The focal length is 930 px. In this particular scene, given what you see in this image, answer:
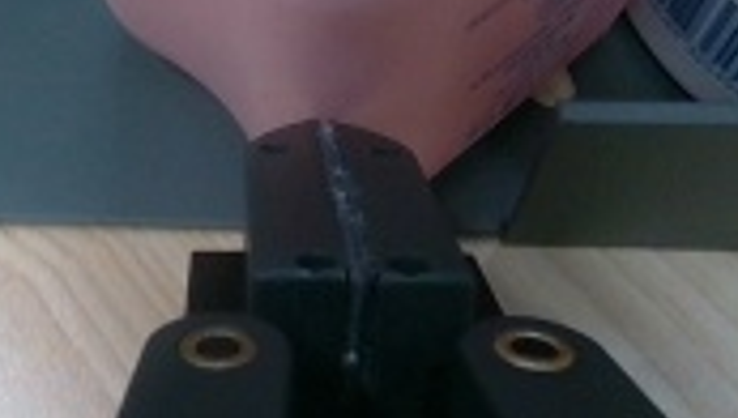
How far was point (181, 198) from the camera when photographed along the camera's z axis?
0.15 meters

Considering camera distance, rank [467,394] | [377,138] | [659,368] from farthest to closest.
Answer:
1. [659,368]
2. [377,138]
3. [467,394]

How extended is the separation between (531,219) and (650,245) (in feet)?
0.07

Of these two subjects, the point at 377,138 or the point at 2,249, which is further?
the point at 2,249

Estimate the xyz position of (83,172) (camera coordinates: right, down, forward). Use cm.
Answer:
(-4.7, -0.6, 14.7)

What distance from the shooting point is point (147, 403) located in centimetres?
6.6

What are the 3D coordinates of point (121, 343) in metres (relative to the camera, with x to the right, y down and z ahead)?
(-0.038, 0.020, 0.138)

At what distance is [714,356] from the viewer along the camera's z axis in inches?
5.61

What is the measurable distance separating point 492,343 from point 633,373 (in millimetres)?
71

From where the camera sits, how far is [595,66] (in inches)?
6.20

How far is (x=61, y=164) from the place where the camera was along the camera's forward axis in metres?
0.15

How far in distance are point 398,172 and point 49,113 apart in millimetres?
82

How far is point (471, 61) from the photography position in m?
0.10

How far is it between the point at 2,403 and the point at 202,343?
0.246ft

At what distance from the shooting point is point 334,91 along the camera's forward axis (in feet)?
0.31

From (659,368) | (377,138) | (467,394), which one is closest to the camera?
(467,394)

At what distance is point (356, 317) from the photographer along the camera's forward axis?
0.260 feet

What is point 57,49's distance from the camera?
156 millimetres

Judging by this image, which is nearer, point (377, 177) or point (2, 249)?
point (377, 177)

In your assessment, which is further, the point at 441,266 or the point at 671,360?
the point at 671,360

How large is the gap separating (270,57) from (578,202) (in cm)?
5.5

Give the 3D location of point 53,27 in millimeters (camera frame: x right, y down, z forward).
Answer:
(-56, -32, 157)

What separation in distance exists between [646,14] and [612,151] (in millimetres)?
42
